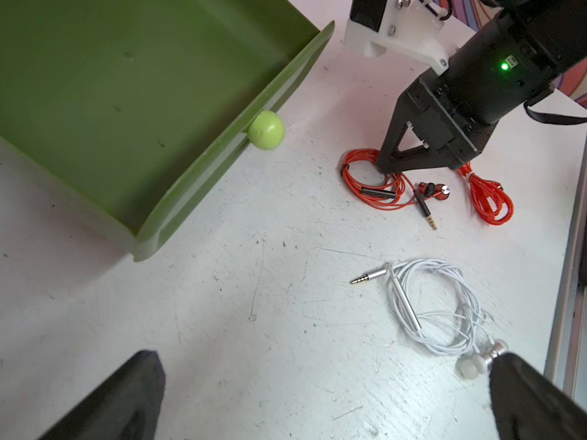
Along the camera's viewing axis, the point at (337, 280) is 25.3 cm out.
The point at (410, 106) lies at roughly 23.5 cm from the camera.
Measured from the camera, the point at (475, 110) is 21.8 cm away.
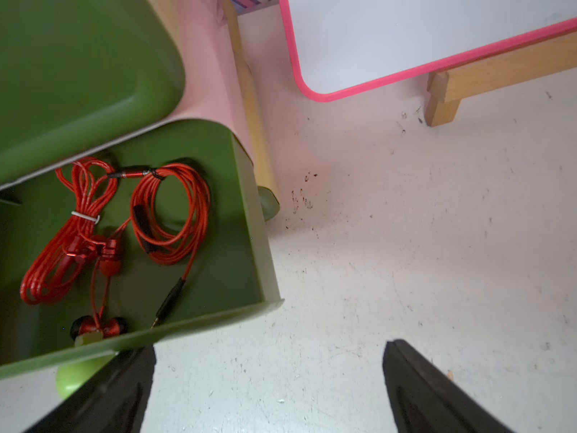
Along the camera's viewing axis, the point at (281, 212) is 23.5 cm out.
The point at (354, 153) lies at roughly 23.6 cm from the camera.
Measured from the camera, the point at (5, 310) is 15.3 cm away.
